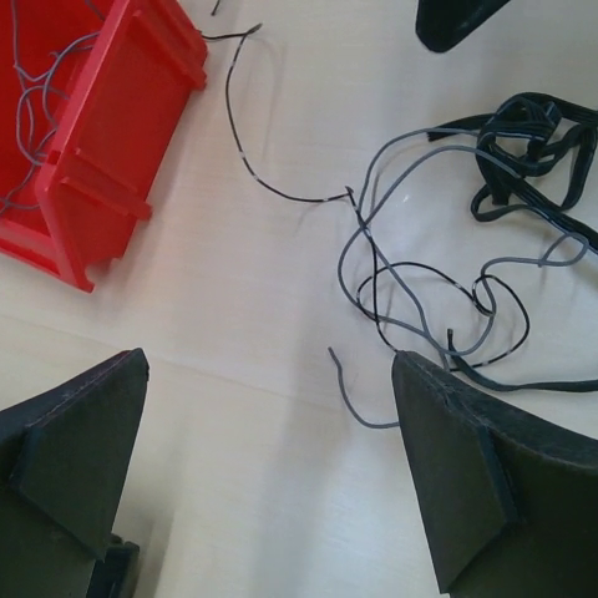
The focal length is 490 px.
What's the remaining forward stroke to the red bin at (116,109)?
a: 227 mm b: 157 mm c: 328 mm
=> b
The red bin at (116,109), left of the hand or right of it?
a: left b: right
=> a
